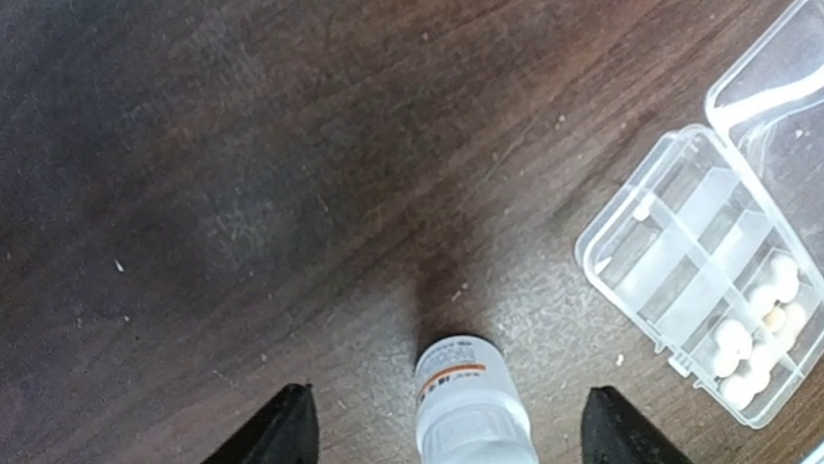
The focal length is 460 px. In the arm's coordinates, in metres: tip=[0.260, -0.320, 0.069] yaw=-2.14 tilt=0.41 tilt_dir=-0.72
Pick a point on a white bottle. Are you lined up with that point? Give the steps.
White bottle: pixel (475, 444)
Spot straight below the gripper: (440, 327)
Error right in the image ~ 0.006 m
Error up in the image ~ -0.011 m
Image right, in the arm's axes = (cos(yaw), sin(yaw)) = (cos(-2.14), sin(-2.14)) = (-0.539, -0.842)
Image up, in the arm's axes = (-sin(yaw), cos(yaw)) = (0.842, -0.539)
Move = error right * image right + error up * image up = 0.006 * (-0.539, -0.842) + (-0.011) * (0.842, -0.539) = (-0.012, 0.001) m
Target = tip + move = (0.260, -0.320) + (-0.012, 0.001) = (0.248, -0.319) m
Length of the move = sqrt((-0.012)**2 + 0.001**2) = 0.012 m
Lined up (within 0.02 m)? 0.012 < 0.02, so yes
